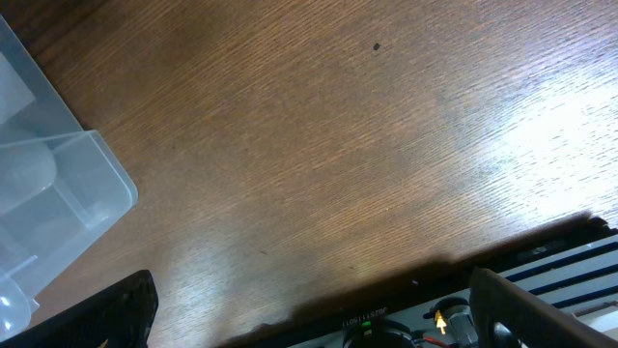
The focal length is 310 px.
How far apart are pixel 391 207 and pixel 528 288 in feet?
0.42

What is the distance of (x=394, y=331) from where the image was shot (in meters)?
0.26

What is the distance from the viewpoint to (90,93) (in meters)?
0.26

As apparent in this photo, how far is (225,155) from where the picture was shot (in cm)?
26.0

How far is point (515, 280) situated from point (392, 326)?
0.10m

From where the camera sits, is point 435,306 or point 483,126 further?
point 435,306

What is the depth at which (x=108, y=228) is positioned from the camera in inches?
11.97

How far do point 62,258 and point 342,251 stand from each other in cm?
29.3

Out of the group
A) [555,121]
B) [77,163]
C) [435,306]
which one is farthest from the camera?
[77,163]

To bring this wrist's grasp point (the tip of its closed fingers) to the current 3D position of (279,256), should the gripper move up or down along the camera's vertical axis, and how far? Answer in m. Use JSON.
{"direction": "down", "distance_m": 0.042}

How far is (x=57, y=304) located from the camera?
13.98 inches

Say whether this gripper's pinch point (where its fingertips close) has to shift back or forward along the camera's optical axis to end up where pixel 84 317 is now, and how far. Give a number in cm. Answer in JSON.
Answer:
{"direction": "back", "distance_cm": 2.8}

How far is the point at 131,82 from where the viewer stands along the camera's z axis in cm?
24.8

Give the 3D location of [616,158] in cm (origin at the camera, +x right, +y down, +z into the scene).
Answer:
(22.0, -1.0, 22.0)

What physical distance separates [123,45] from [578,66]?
322mm

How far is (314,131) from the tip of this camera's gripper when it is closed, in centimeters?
16.2

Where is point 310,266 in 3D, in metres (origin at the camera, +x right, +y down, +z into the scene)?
(0.004, 0.086, 0.289)

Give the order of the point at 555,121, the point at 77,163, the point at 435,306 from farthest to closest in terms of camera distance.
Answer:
1. the point at 77,163
2. the point at 435,306
3. the point at 555,121

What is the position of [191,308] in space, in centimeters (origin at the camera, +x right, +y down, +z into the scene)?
(-12.1, 14.3, 32.9)

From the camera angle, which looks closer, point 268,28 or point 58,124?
point 268,28

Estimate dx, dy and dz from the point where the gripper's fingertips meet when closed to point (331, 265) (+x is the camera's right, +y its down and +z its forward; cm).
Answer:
(2.3, 4.9, 19.0)

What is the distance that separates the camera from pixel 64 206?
30.1 cm

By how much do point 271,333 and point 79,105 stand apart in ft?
0.92

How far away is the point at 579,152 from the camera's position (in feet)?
0.73

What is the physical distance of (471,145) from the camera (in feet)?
0.76

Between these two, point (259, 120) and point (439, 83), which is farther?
point (259, 120)

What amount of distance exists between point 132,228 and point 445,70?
30.4 cm
